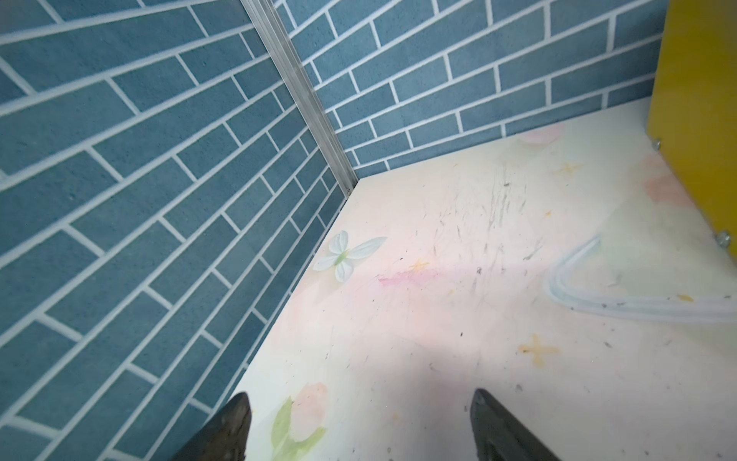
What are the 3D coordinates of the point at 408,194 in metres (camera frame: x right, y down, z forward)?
(0.080, -0.085, 0.417)

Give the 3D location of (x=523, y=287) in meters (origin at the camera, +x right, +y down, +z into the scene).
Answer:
(0.143, 0.029, 0.224)

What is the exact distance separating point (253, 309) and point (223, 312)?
4.6cm

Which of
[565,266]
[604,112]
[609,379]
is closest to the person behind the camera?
[609,379]

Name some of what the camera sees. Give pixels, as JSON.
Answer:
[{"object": "clear plastic strip", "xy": [598, 303]}]

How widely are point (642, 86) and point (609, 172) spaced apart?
0.594 feet

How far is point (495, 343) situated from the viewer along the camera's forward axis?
0.203m

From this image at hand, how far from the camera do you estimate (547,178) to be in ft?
0.984

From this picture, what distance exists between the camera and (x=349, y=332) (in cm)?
27.9

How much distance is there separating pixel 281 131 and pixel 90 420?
42.6 centimetres

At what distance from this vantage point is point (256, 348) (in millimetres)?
396

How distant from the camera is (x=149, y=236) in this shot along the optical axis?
29.7 cm

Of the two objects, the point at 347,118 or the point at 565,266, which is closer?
the point at 565,266

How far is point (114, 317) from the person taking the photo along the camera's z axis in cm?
26.7

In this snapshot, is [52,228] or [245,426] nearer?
[245,426]

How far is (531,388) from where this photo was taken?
17.2 centimetres

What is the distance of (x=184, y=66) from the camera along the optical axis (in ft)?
1.085

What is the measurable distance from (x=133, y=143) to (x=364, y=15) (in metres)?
0.359
